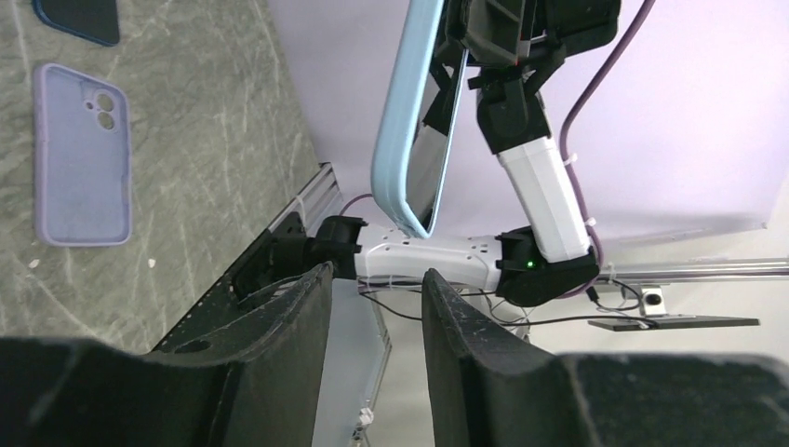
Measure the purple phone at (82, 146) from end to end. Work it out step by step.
Physical span ≈ 15.4 cm
Opposite edges: (81, 72), (84, 246)
Span in pixels = sqrt((84 - 81)^2 + (246 - 72)^2) = 174 px
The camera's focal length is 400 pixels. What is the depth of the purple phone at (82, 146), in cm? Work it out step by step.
Distance = focal length * physical span / span in pixels = 400 * 15.4 / 174 = 35.4 cm
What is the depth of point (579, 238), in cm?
43.8
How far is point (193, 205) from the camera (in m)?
0.48
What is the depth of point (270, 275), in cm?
59.3
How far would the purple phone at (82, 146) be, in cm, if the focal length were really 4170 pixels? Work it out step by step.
Distance = focal length * physical span / span in pixels = 4170 * 15.4 / 174 = 369.1 cm
